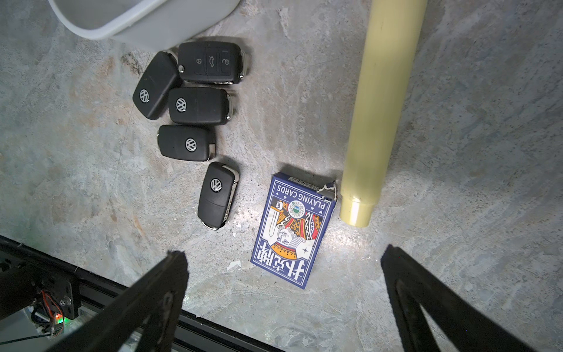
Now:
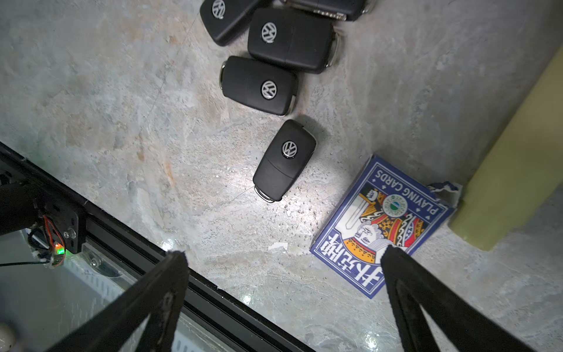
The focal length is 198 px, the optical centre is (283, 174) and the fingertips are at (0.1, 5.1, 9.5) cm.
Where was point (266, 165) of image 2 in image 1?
[203, 201]
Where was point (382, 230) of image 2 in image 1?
[294, 230]
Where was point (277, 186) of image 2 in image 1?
[215, 216]
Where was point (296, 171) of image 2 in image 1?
[226, 200]
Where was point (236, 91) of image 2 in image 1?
[169, 151]
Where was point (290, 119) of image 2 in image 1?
[214, 161]
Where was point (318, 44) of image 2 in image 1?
[215, 105]
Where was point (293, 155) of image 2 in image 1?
[220, 189]
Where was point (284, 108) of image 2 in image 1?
[206, 155]
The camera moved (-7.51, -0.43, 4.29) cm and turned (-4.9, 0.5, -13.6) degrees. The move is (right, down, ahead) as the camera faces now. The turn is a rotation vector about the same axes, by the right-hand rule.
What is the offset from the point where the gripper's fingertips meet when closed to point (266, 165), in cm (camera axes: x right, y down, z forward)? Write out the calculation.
Match in image 1: (203, 201)
Lens distortion: small
Corrected for the turn = (203, 201) rotated by (4.9, -0.5, 13.6) degrees = (199, 164)
Parallax in x = 199 − 266 = -67 px
Pixels from centre = 199 − 283 = -84 px
Depth = (focal length × move right − pixels from centre × move ahead) / parallax = (198 × (-7.51) − (-84) × 4.29) / (-67) = (-1486.98 − (-360.36)) / (-67) = -1126.62 / (-67) = 16.8 cm
Right of the camera = (x − centre x) × depth / focal length = (266 − 283) × 16.8 / 198 = -1.4 cm
Down from the camera = (y − centre y) × depth / focal length = (165 − 174) × 16.8 / 198 = -0.8 cm
Offset = (right, down, depth) − fingertips = (-1.4, -0.8, 16.8) − (0.1, 5.1, 9.5) = (-1.5, -5.9, 7.3) cm
Between the fingers? no
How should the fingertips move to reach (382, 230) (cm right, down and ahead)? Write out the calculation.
Match in image 1: (294, 230)
Lens distortion: small
Corrected for the turn = (294, 230) rotated by (4.9, -0.5, 13.6) degrees = (281, 213)
Parallax in x = 281 − 382 = -101 px
Pixels from centre = 281 − 283 = -2 px
Depth = (focal length × move right − pixels from centre × move ahead) / parallax = (198 × (-7.51) − (-2) × 4.29) / (-101) = (-1486.98 − (-8.58)) / (-101) = -1478.4 / (-101) = 14.6 cm
Right of the camera ≈ 7.3 cm
Down from the camera ≈ 3.9 cm
Offset = (right, down, depth) − fingertips = (7.3, 3.9, 14.6) − (0.1, 5.1, 9.5) = (7.2, -1.2, 5.1) cm
Between the fingers? no
